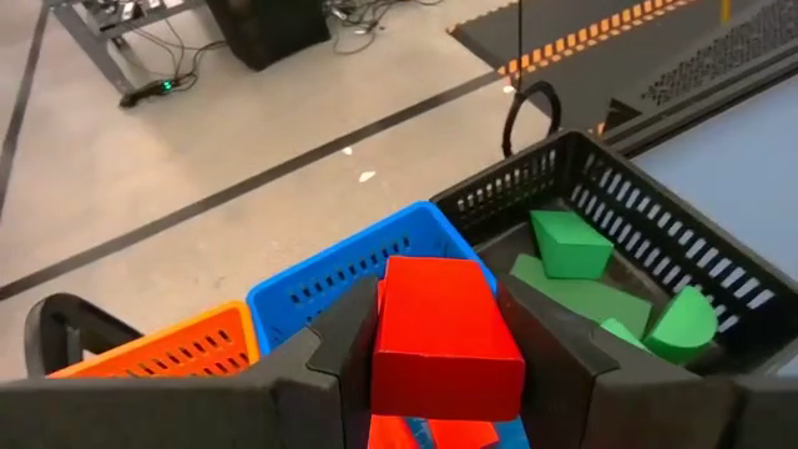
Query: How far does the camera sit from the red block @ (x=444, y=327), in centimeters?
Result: It's 9.0 centimeters away.
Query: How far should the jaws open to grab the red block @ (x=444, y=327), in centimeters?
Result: About 2.9 centimeters across.
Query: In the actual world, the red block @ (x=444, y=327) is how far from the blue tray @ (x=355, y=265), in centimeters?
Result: Straight line: 14.0 centimeters.
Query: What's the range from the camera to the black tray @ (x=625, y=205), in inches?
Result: 9.4 inches.
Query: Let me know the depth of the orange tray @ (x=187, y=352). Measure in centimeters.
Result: Roughly 20.9 centimeters.
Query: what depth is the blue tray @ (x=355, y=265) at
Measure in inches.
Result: The depth is 8.9 inches.
